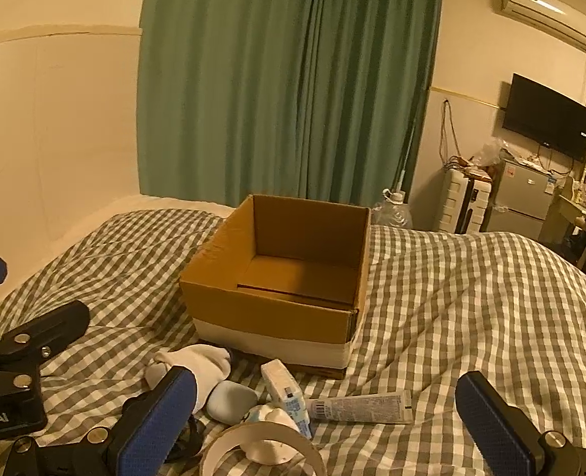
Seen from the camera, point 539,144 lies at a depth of 163.5 cm.
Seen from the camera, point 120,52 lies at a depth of 68.9 cm.
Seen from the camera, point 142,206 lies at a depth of 85.4 cm.
